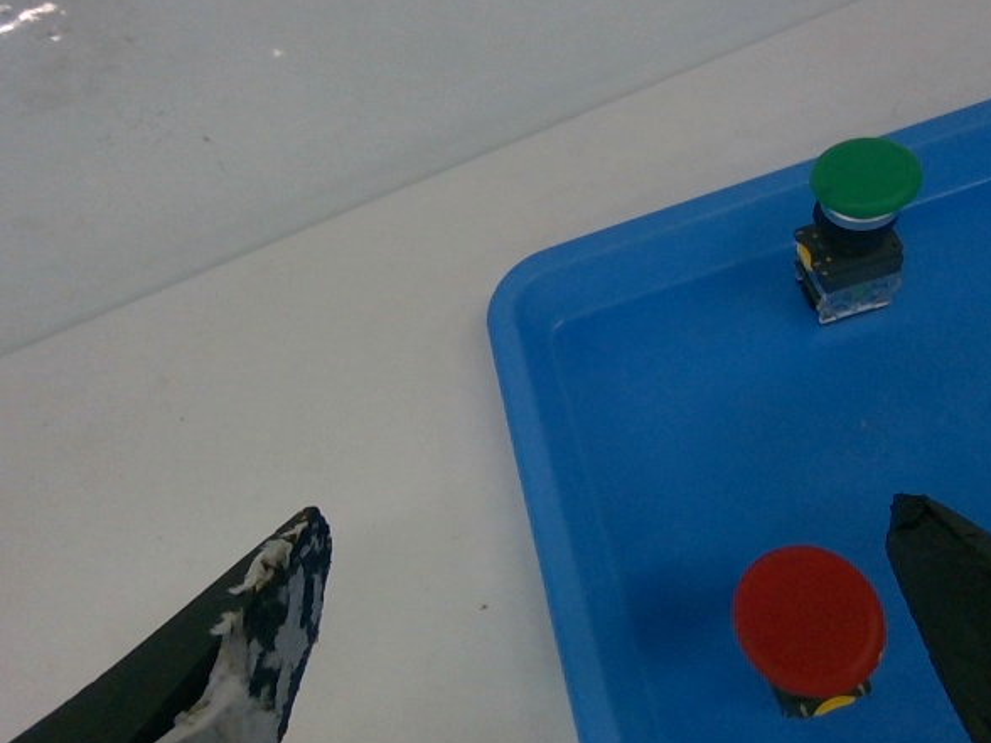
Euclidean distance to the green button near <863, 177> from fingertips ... 204 millimeters
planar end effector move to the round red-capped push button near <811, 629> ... right 56 millimeters, down 73 millimeters
